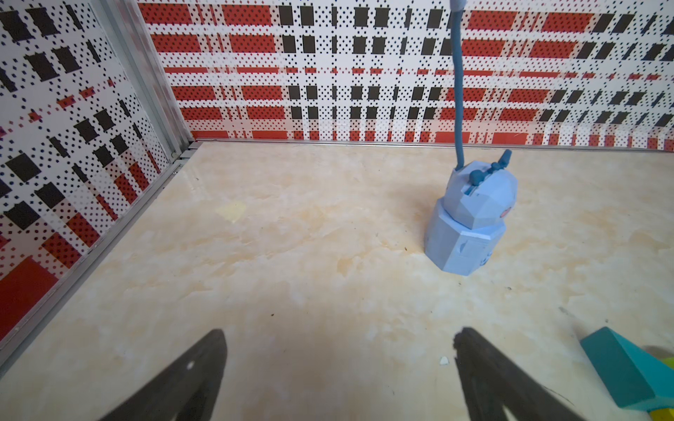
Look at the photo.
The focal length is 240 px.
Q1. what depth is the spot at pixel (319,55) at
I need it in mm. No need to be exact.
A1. 381 mm

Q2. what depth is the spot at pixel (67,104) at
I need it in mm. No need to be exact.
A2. 274 mm

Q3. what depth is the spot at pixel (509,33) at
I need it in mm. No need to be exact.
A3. 364 mm

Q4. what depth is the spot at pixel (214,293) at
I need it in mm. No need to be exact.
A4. 219 mm

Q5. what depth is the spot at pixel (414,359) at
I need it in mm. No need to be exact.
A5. 183 mm

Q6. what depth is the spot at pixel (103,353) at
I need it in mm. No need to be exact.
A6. 184 mm

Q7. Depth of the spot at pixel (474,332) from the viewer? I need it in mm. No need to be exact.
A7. 87 mm

